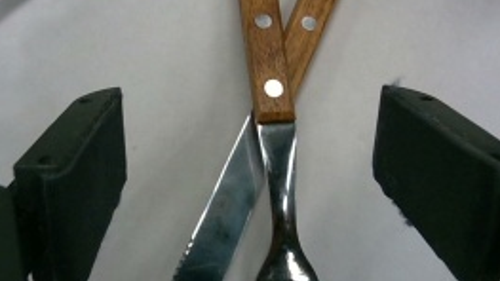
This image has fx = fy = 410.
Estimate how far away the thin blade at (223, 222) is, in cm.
13.3
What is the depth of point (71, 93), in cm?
15.0
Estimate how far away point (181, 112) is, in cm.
15.2
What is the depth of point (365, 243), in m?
0.144
